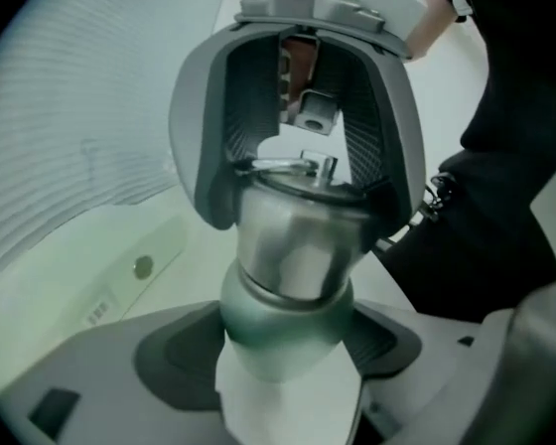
### please estimate depth for pixel <214, 234>
(in m) No need to be exact. Number only.
0.25

### Need the closer of pixel <148, 264> and pixel <145, 221> to the camera.
pixel <148, 264>

### Give the depth of pixel <219, 273> relative to the camera. (in m) No need to be exact. Number only.
0.17

### Pixel <225, 261> — depth, in m? No need to be exact. Number only.
0.19

### Taking depth into account, what's the distance between pixel <219, 273> and pixel <148, 264>, in m? No need to be exact. Number only.
0.09

### Tell me how far into the scene pixel <149, 286> sits, measured from the camera. (in m) No need to be exact. Number only.
0.13

